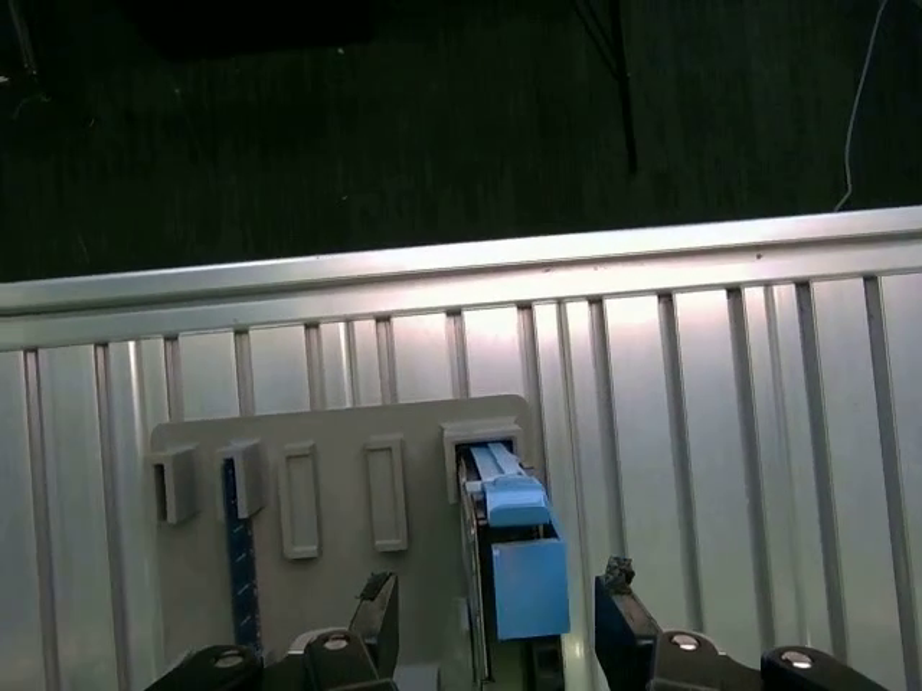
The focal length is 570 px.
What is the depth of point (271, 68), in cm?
111.8
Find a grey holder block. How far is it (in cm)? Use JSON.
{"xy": [175, 464], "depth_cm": 28.5}
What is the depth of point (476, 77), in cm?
112.6
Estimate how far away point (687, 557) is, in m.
0.32
